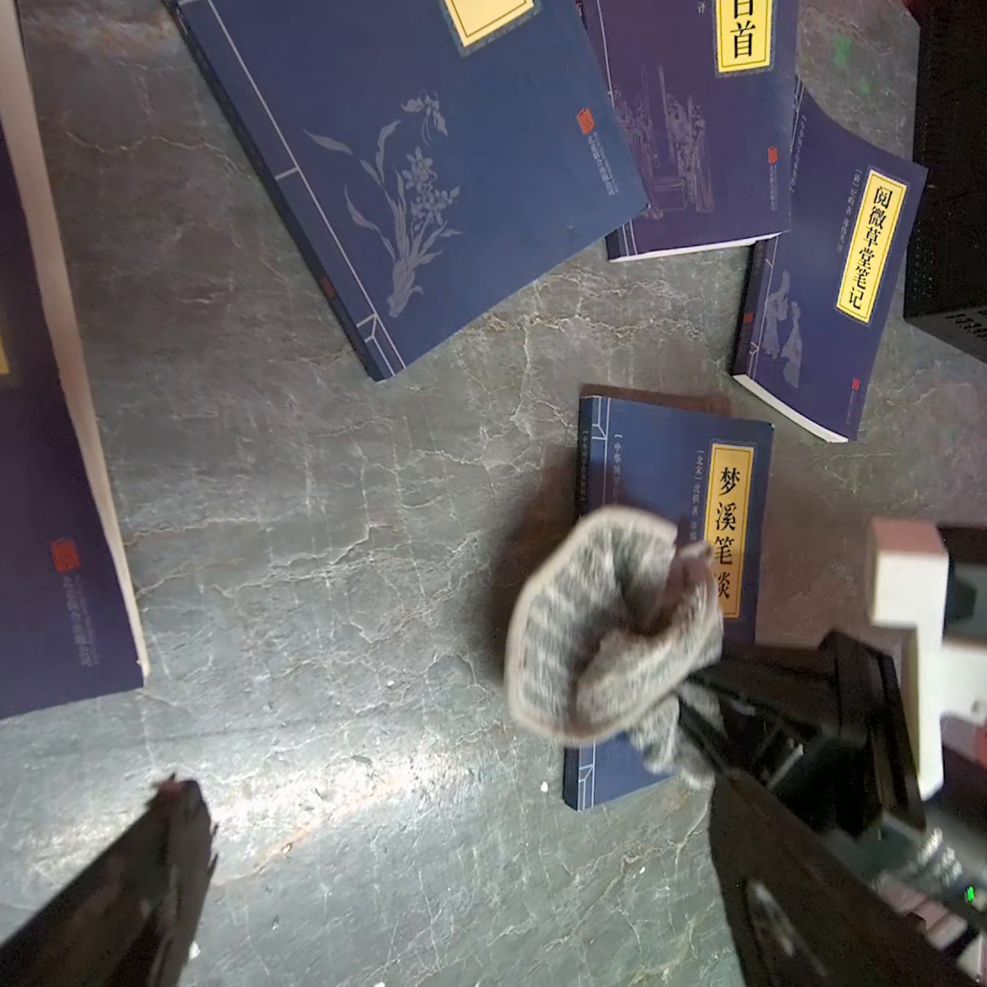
<question>My fingers vs the blue paperback book located at x=660, y=454: how far apart, left to right?</question>
<answer>Something like 10 centimetres to the right.</answer>
<question>How far forward along the tool axis does the blue paperback book located at x=660, y=454 sit relative to the gripper's fingertips?</question>
<answer>About 20 centimetres, forward only.</answer>
